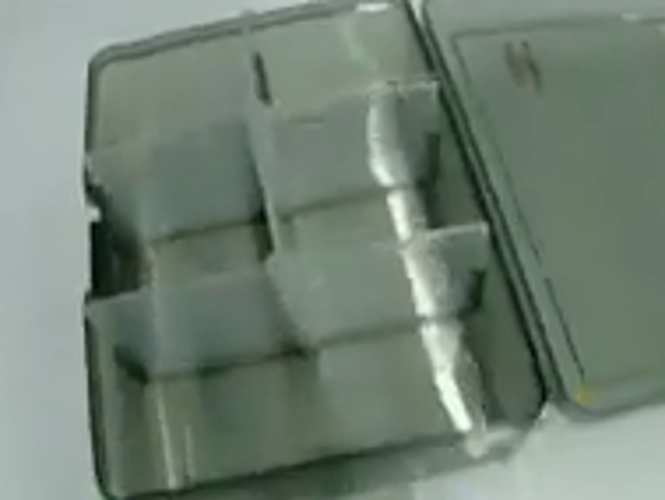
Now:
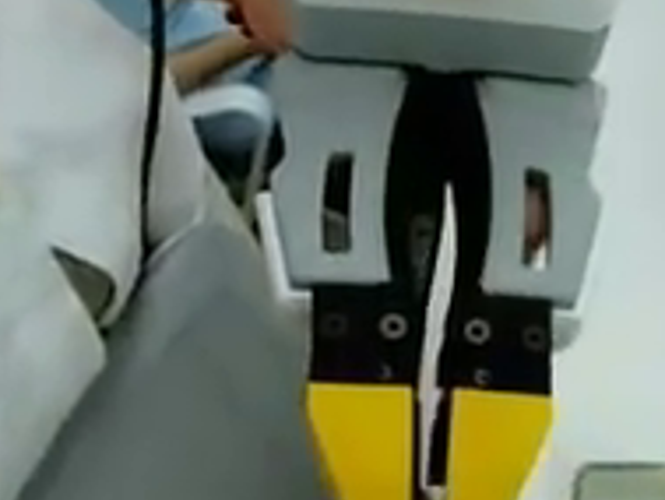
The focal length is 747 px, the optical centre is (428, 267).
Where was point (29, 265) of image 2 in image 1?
out of view
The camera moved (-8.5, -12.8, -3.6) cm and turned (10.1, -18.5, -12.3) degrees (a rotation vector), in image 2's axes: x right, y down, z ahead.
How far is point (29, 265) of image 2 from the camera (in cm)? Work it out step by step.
Match in image 1: out of view, so can't triangulate
Depth ≈ 19.4 cm
